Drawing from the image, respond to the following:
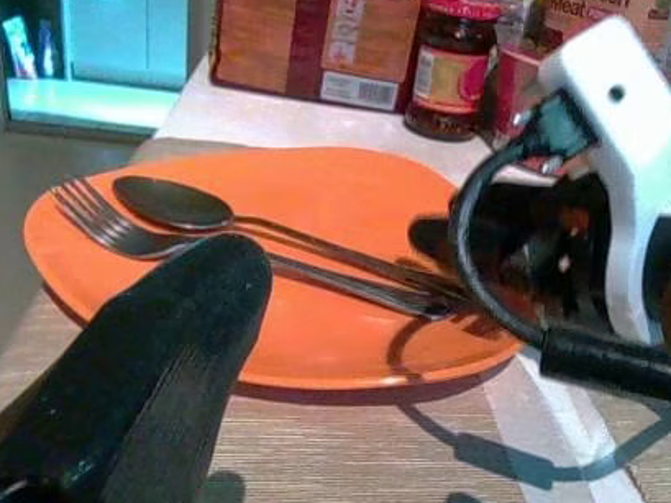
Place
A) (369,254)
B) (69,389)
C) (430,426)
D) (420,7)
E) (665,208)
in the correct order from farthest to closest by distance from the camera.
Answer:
(420,7), (369,254), (430,426), (665,208), (69,389)

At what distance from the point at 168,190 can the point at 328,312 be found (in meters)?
0.122

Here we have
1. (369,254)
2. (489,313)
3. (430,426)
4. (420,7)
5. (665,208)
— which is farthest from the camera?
(420,7)

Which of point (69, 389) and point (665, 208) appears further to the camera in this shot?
point (665, 208)

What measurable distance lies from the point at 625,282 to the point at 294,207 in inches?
7.71

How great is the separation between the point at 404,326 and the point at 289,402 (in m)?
0.065

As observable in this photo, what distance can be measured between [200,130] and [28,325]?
0.247 m

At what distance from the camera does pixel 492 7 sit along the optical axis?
48.9cm

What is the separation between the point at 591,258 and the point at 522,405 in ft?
0.225

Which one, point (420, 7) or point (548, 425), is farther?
point (420, 7)

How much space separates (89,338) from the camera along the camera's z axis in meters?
0.074

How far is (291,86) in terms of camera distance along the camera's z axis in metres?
0.565

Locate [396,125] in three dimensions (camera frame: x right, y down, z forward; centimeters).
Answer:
(5.1, -10.6, 55.1)

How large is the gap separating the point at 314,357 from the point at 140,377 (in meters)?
0.190

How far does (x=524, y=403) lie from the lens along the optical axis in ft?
0.851

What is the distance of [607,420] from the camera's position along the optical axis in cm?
25.6

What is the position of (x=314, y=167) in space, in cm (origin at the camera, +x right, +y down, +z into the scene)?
(-1.2, -5.1, 41.0)

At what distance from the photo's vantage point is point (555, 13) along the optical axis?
1.583 feet

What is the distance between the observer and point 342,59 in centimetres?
55.0

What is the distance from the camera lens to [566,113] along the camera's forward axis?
0.196 meters

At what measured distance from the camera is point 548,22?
1.609 feet

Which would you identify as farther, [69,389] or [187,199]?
[187,199]

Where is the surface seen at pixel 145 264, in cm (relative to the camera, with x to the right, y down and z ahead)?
(-8.4, 0.6, 30.6)
